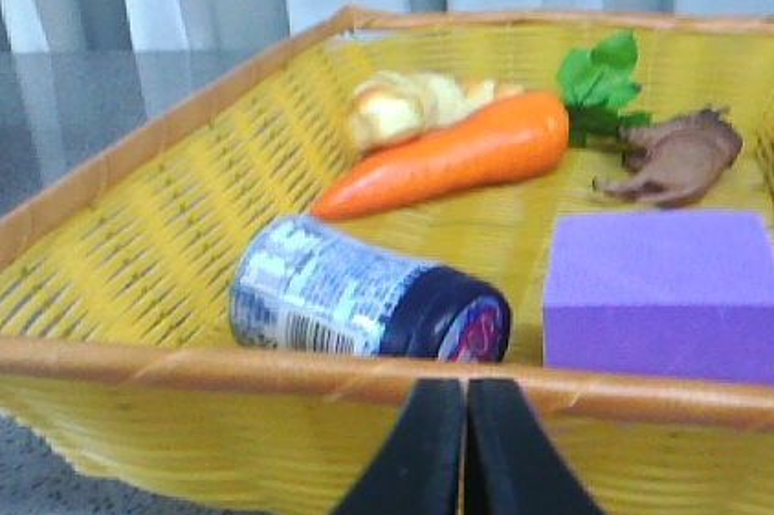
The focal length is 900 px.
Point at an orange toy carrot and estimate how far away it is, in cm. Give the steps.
Location: (512, 140)
Edges: (327, 189), (567, 123)
Apparent size = √((567 - 327)² + (189 - 123)²) = 249 px
Real size ≈ 12.6 cm
Depth = focal length × real size / apparent size = 900 × 12.6 / 249 = 45.5 cm
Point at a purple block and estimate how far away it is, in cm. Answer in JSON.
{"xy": [672, 292], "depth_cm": 22.5}
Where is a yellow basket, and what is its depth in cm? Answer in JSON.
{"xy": [76, 317], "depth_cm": 27.5}
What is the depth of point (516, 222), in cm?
41.6
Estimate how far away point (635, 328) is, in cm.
22.5
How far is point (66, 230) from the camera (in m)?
0.29
